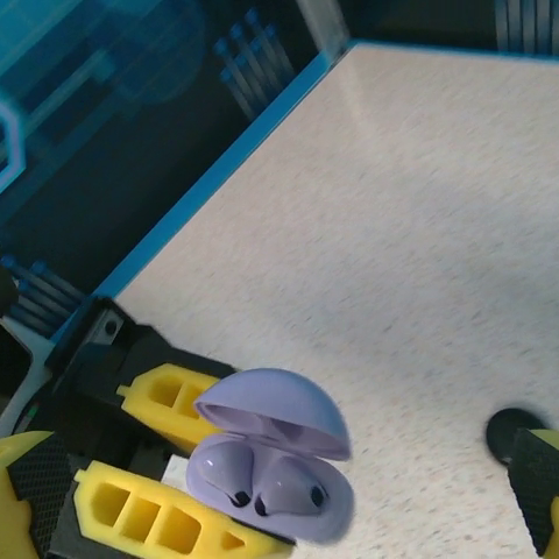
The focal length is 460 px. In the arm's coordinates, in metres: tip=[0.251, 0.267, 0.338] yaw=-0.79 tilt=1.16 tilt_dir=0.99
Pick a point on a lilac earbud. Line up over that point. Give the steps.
Lilac earbud: pixel (288, 489)
Where the gripper would land: (343, 489)
Gap right in the picture: about -0.012 m
Gap up in the picture: about 0.001 m
Picture right, in the arm's axes = (cos(yaw), sin(yaw)) = (cos(-0.79), sin(-0.79)) = (0.704, -0.710)
Picture up, in the arm's axes = (-sin(yaw), cos(yaw)) = (0.710, 0.704)
Move = gap right * picture right + gap up * picture up = -0.012 * (0.704, -0.710) + 0.001 * (0.710, 0.704) = (-0.008, 0.009) m
Goal = tip + move = (0.251, 0.267) + (-0.008, 0.009) = (0.243, 0.276) m
Length of the move = sqrt((-0.008)^2 + 0.009^2) = 0.012 m
Lined up before the move (within 0.02 m)? 0.012 < 0.02, so yes
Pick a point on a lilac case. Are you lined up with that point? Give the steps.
Lilac case: pixel (270, 410)
Where the gripper would land: (343, 489)
Gap right in the picture: about -0.011 m
Gap up in the picture: about 0.017 m
Picture right, in the arm's axes = (cos(yaw), sin(yaw)) = (cos(-0.79), sin(-0.79)) = (0.704, -0.710)
Picture up, in the arm's axes = (-sin(yaw), cos(yaw)) = (0.710, 0.704)
Move = gap right * picture right + gap up * picture up = -0.011 * (0.704, -0.710) + 0.017 * (0.710, 0.704) = (0.004, 0.020) m
Goal = tip + move = (0.251, 0.267) + (0.004, 0.020) = (0.255, 0.287) m
Length of the move = sqrt(0.004^2 + 0.020^2) = 0.02040 m
Lined up (within 0.02 m)? 0.02040 >= 0.02, so no
